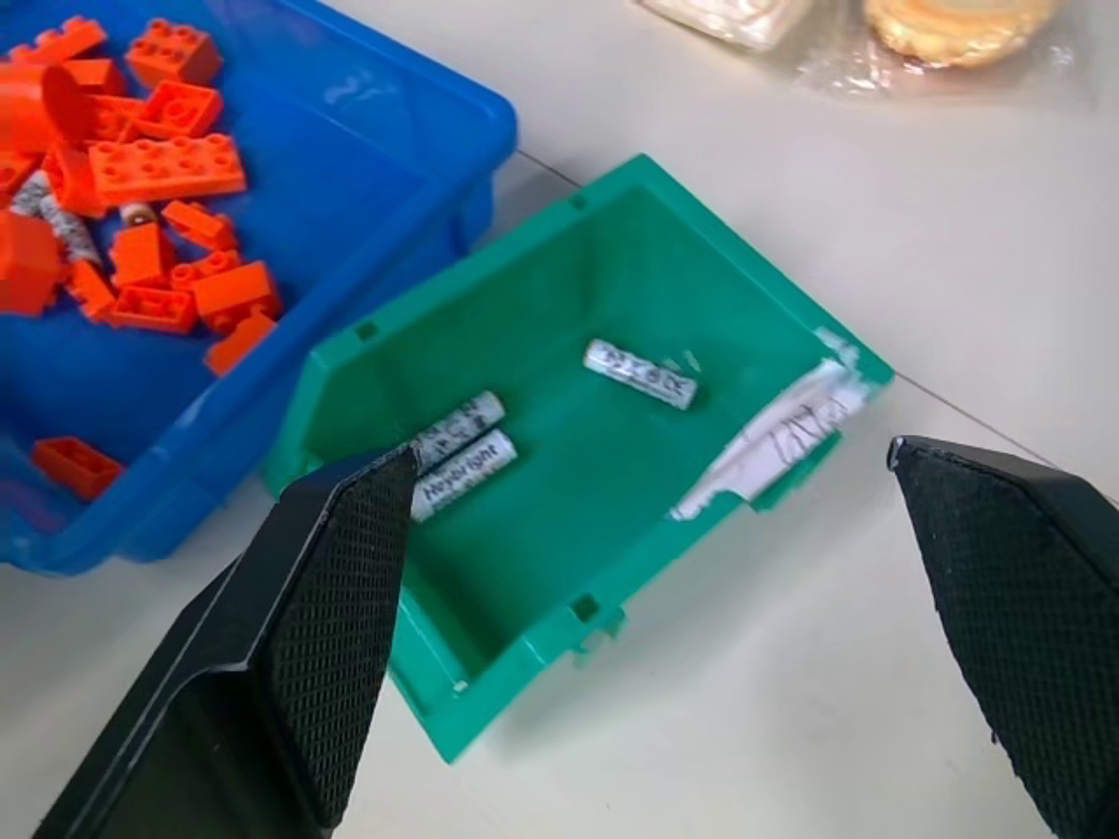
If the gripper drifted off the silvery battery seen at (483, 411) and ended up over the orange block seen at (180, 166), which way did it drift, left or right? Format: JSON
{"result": "left"}

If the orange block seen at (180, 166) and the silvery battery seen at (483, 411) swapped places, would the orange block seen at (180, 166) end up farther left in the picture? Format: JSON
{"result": "no"}

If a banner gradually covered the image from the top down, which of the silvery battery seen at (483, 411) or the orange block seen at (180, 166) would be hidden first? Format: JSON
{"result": "the orange block"}

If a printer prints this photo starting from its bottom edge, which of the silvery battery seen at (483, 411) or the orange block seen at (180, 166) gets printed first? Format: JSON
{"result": "the silvery battery"}

